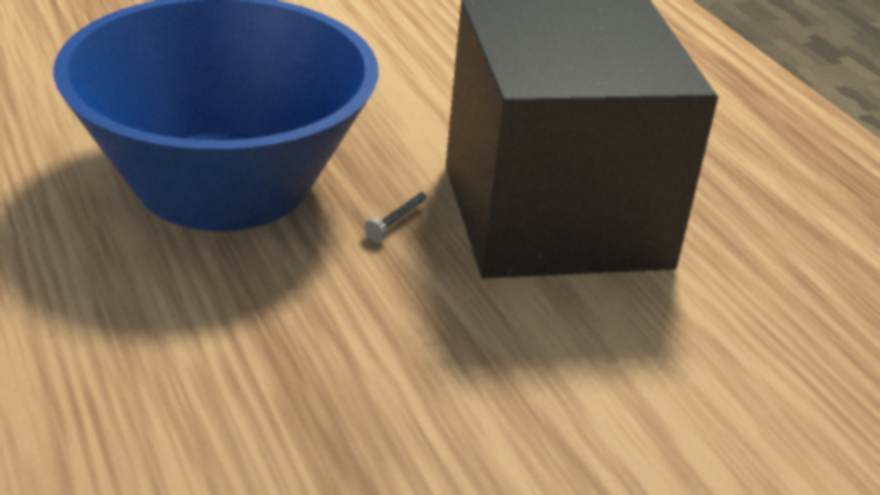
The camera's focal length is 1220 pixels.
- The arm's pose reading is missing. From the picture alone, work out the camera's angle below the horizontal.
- About 36 deg
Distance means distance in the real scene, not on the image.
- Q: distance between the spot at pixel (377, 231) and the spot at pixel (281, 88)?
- About 0.065 m
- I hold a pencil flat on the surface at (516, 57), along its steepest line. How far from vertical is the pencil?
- About 90 deg
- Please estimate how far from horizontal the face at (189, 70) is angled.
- About 64 deg
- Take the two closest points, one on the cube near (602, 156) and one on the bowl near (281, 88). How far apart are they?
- About 0.024 m
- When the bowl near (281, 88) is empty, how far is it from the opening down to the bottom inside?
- About 0.037 m
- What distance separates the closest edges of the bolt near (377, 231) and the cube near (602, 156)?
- About 0.010 m
